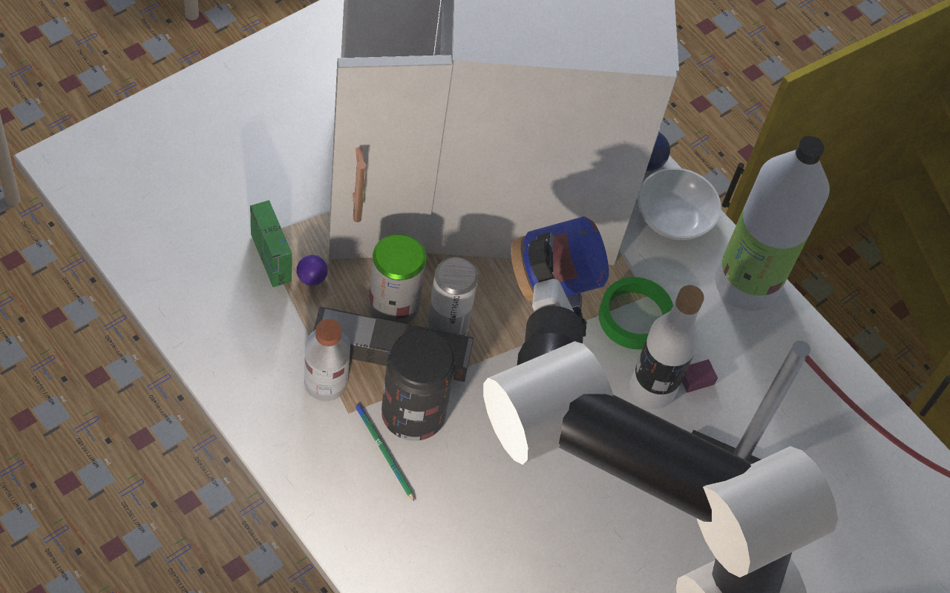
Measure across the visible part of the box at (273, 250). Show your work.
Physical span: about 10.8 cm
Opposite edges: (254, 203), (287, 282)
Apparent span = sqrt((287 - 254)^2 + (282 - 203)^2) = 86 px
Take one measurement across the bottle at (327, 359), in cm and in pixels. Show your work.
Physical span: about 5.2 cm
Opposite edges: (305, 358), (349, 360)
Apparent span = sqrt((349 - 305)^2 + (360 - 358)^2) = 44 px
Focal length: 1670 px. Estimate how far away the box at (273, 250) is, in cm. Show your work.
Distance = focal length * physical span / apparent span = 1670 * 10.8 / 86 = 209.7 cm
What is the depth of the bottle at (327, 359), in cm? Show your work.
Distance = focal length * physical span / apparent span = 1670 * 5.2 / 44 = 197.4 cm
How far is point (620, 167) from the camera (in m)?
2.016
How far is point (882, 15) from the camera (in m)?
3.715
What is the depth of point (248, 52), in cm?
233.0
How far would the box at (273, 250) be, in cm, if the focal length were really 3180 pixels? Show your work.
Distance = focal length * physical span / apparent span = 3180 * 10.8 / 86 = 399.3 cm
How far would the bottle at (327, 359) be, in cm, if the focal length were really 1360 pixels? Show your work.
Distance = focal length * physical span / apparent span = 1360 * 5.2 / 44 = 160.7 cm
